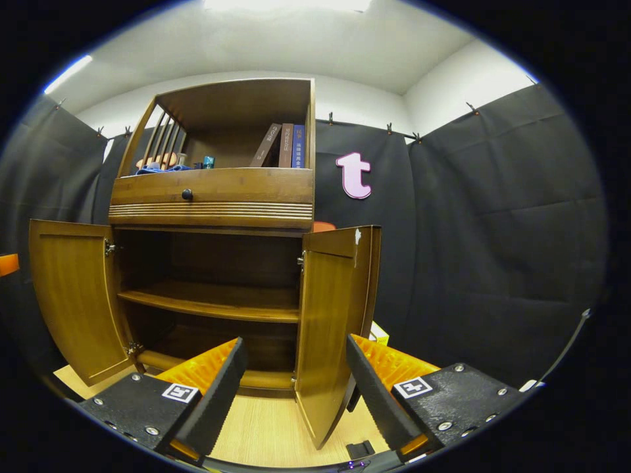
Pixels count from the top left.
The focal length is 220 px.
> Is the spot at (240, 200) nearer the camera than the spot at (167, 380), or is it the reverse?
The nearer one is the spot at (167, 380).
> Is the spot at (453, 208) nearer the camera than the spot at (343, 162), or is it the reverse?
The nearer one is the spot at (453, 208).
> Is the spot at (403, 160) nearer the camera than the spot at (268, 355), or is it the reverse?
The nearer one is the spot at (268, 355).
> Range to the spot at (274, 275)? Answer in cm.
About 85.1 centimetres from the camera.
> distance from the spot at (167, 380) to the spot at (268, 355)? Answer in cm.
74.3 centimetres
